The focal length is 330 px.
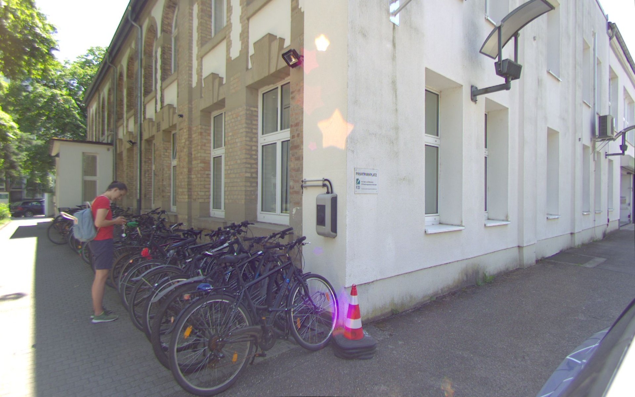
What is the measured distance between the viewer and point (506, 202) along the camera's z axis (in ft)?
22.2

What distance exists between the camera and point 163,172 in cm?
955

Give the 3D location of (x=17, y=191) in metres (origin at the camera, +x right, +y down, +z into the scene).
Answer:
(-43.92, -0.46, 48.68)

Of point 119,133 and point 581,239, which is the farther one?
point 119,133

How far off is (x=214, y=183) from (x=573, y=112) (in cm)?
1064

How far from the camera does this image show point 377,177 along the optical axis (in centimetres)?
400

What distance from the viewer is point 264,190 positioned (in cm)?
592

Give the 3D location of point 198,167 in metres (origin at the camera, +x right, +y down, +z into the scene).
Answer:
(-2.58, -0.59, 7.35)

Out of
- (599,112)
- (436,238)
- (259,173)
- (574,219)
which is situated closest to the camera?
(436,238)

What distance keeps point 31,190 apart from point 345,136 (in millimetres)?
62393

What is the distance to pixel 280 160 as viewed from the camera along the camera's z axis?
17.5ft

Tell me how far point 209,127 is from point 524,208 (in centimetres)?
709

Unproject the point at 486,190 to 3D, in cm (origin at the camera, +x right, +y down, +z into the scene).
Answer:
(372, -9, 705)

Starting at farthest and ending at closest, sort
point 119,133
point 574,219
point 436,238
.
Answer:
point 119,133 > point 574,219 > point 436,238

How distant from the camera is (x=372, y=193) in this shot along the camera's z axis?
156 inches

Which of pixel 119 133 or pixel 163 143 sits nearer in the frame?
pixel 163 143

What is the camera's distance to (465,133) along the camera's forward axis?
5.45 meters

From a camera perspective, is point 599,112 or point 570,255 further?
point 599,112

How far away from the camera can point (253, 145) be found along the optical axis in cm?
580

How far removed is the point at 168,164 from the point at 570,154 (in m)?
11.9

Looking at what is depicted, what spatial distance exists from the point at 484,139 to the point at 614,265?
188 inches

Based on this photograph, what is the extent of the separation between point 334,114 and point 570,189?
31.0 ft

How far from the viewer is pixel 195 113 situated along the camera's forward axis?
7.42 m
